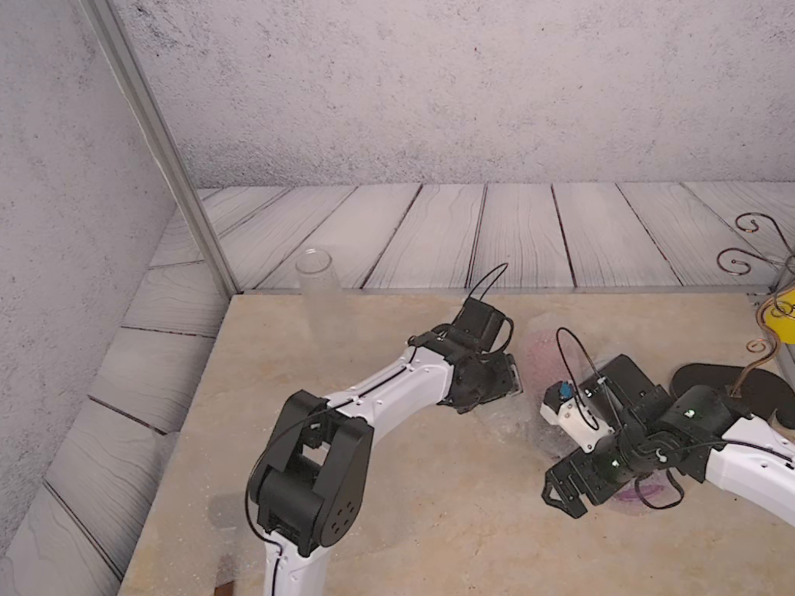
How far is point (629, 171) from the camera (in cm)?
106.7
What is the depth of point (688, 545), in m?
0.884
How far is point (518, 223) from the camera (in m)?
1.151
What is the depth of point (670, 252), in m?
1.206
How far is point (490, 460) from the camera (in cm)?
97.4
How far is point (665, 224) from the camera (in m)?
1.151
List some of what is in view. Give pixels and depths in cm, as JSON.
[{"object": "clear glass vase", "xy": [320, 287], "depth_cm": 102.4}]
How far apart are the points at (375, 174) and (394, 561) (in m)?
0.668
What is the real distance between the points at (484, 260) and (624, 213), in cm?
29.8
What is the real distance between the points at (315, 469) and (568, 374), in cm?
31.3
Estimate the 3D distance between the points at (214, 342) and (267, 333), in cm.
10.3
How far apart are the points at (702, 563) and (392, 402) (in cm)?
57.0
